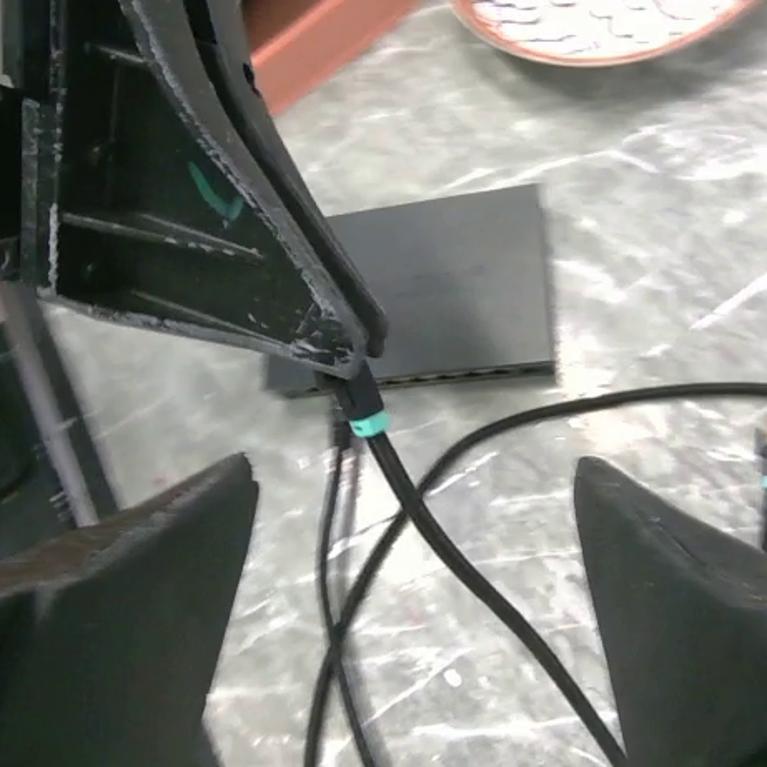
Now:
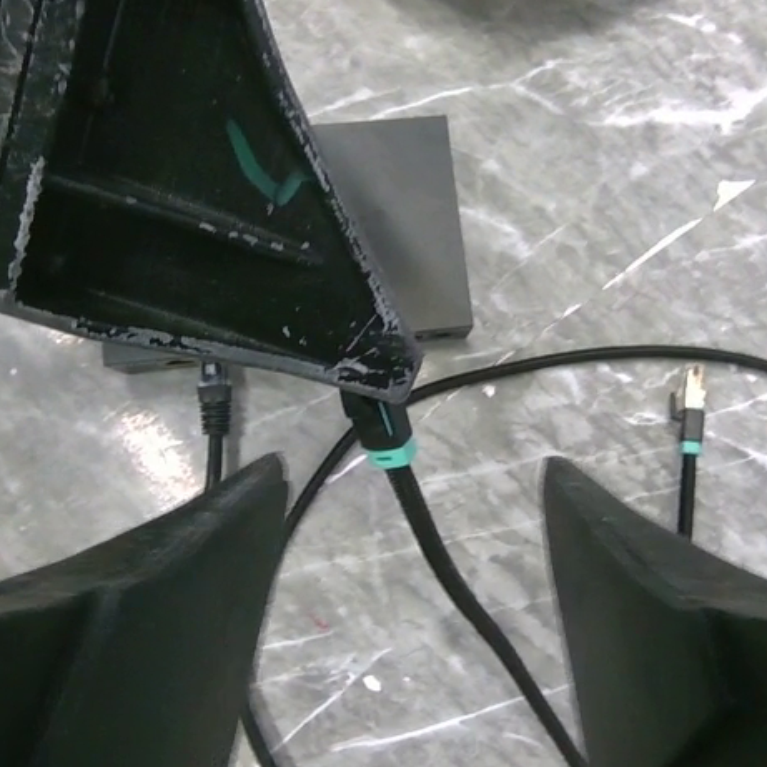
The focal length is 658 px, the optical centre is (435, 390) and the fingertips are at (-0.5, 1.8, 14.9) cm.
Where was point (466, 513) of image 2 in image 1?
[547, 532]
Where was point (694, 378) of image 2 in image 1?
out of view
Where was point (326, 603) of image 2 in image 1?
[419, 599]
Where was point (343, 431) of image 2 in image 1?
[441, 452]
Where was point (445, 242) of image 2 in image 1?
[533, 288]
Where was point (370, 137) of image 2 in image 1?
[470, 205]
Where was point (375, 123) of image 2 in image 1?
[477, 195]
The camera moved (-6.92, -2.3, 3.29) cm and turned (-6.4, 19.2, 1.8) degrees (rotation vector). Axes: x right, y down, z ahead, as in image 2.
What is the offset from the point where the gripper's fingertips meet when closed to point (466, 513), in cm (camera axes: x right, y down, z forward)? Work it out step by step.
In image 1: (547, 532)
Lens distortion: small
Without the rotation = (547, 532) rotated by (6.4, -19.2, -1.8) degrees = (327, 456)
Parallax in x = 327 - 466 = -139 px
Pixels from centre = 327 - 435 = -108 px
Depth = (focal length × move right - pixels from centre × move ahead) / parallax = (658 × (-6.92) - (-108) × 3.29) / (-139) = (-4553.36 - (-355.32)) / (-139) = -4198.04 / (-139) = 30.2 cm
Right of the camera = (x - centre x) × depth / focal length = (466 - 435) × 30.2 / 658 = 1.4 cm
Down from the camera = (y - centre y) × depth / focal length = (513 - 390) × 30.2 / 658 = 5.6 cm
Offset = (right, down, depth) - fingertips = (1.4, 5.6, 30.2) - (-0.5, 1.8, 14.9) = (1.9, 3.8, 15.3) cm
Is that point where the fingertips would close? no
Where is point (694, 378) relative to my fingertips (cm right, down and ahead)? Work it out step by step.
In image 1: out of view, so can't triangulate
Depth by eye ≈ 30.7 cm
Right of the camera = (x - centre x) × depth / focal length = (694 - 435) × 30.7 / 658 = 12.1 cm
Down from the camera = (y - centre y) × depth / focal length = (378 - 390) × 30.7 / 658 = -0.6 cm
Offset = (right, down, depth) - fingertips = (12.1, -0.6, 30.7) - (-0.5, 1.8, 14.9) = (12.6, -2.4, 15.8) cm
Is that point where the fingertips would close? no
